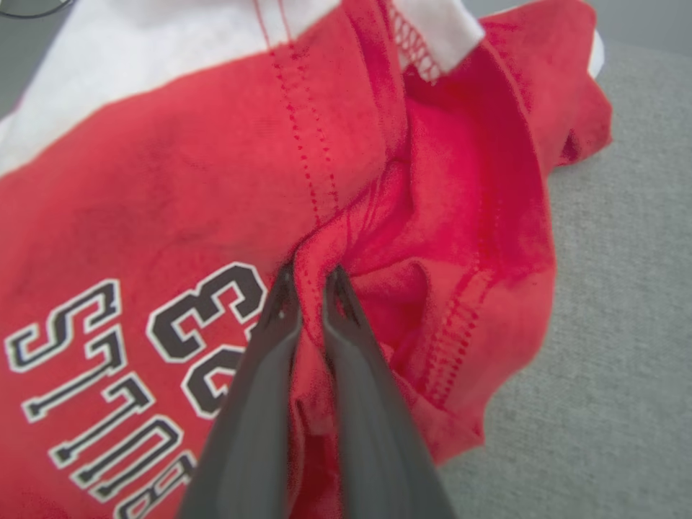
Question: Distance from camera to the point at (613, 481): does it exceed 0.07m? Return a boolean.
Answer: True

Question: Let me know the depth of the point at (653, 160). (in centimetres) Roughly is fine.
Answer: ~16cm.

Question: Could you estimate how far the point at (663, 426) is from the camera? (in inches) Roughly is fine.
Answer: ~5in.

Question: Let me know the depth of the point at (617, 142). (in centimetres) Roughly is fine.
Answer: ~16cm.

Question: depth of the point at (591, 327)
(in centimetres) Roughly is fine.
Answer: ~13cm.

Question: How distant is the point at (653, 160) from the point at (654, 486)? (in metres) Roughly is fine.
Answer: ~0.13m.

